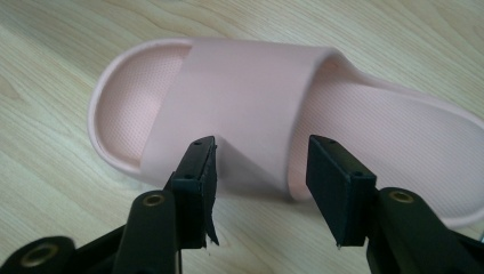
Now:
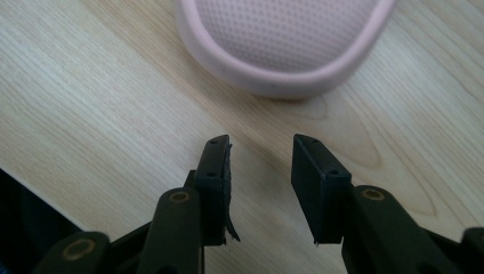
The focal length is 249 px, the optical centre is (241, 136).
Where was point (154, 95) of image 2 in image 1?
[32, 187]
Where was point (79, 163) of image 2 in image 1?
out of view
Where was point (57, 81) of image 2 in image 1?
out of view
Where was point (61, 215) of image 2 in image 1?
out of view
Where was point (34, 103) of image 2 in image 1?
out of view
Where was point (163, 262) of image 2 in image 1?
on the gripper
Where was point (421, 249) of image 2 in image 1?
on the gripper
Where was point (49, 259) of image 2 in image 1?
on the gripper
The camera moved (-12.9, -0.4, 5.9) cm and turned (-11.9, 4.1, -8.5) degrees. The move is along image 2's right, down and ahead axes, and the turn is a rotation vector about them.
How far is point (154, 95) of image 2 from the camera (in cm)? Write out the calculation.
Match in image 1: (32, 187)
Lens distortion: small
Corrected for the turn = (32, 187) rotated by (11.9, -4.1, 8.5) degrees = (0, 102)
Shift in x = 0 − 154 = -154 px
Pixels from centre = 0 − 241 = -241 px
Depth = (focal length × move right − pixels from centre × move ahead) ÷ shift = (249 × (-12.9) − (-241) × 5.9) ÷ (-154) = (-3212.1 − (-1421.9)) ÷ (-154) = -1790.2 ÷ (-154) = 11.6 cm
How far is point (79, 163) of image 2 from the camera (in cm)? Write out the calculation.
Match in image 1: out of view, so can't triangulate
Estimated depth ≈ 11.5 cm
